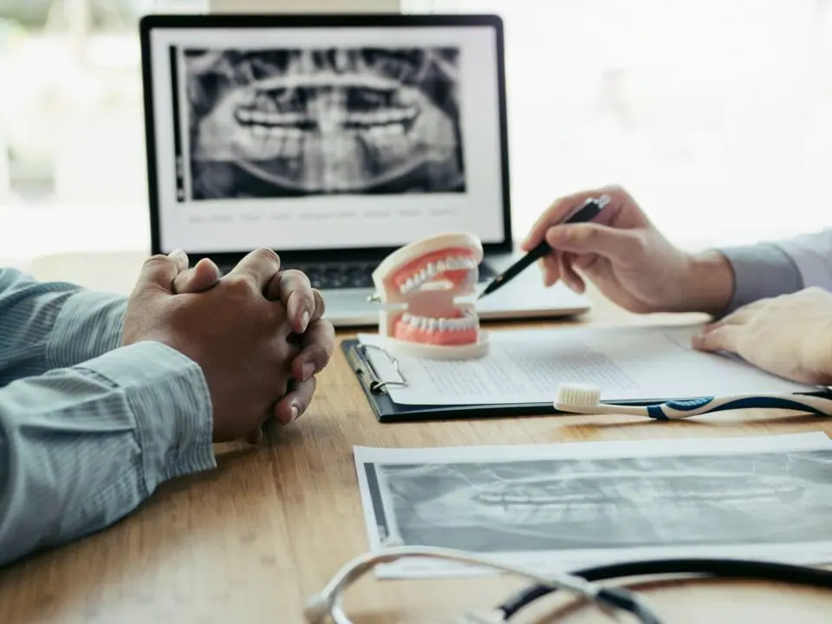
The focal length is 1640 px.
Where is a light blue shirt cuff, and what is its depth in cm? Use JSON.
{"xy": [163, 407], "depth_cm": 86.0}
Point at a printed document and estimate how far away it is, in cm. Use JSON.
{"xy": [574, 364], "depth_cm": 106.4}
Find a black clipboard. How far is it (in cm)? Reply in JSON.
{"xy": [424, 412], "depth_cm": 95.5}
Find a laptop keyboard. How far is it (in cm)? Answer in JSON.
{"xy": [350, 275], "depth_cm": 128.5}
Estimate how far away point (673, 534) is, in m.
0.802
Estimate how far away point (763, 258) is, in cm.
118.6
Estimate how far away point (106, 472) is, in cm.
82.6
